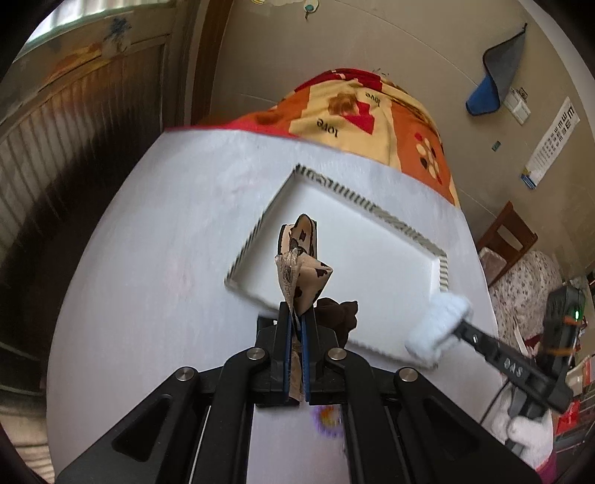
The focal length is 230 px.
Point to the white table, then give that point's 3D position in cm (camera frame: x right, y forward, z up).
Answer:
[156,268], at (-17.9, 25.0, -2.4)

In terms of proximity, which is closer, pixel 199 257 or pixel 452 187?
pixel 199 257

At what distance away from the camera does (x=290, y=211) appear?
358 millimetres

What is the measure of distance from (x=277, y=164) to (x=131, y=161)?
14.30 inches

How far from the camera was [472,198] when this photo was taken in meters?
0.780

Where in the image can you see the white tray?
[376,261]

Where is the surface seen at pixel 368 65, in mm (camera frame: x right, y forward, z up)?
(204, 476, 529)

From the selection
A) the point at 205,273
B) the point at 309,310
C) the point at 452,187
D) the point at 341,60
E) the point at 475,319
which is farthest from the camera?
the point at 452,187

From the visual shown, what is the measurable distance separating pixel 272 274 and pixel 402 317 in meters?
0.220

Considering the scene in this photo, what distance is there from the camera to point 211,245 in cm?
29.5

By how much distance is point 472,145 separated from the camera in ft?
1.933

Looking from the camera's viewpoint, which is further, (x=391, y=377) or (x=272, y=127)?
(x=272, y=127)

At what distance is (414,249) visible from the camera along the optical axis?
1.317 feet

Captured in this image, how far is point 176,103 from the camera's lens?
1.604ft

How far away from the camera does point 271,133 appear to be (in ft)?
1.253

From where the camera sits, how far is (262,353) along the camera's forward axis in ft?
0.259

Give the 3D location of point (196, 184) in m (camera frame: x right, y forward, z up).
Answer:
(-0.164, 0.334, 0.106)

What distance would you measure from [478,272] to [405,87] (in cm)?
57.5

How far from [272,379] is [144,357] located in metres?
0.216

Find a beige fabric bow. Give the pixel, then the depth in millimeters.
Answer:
[303,268], 104 millimeters
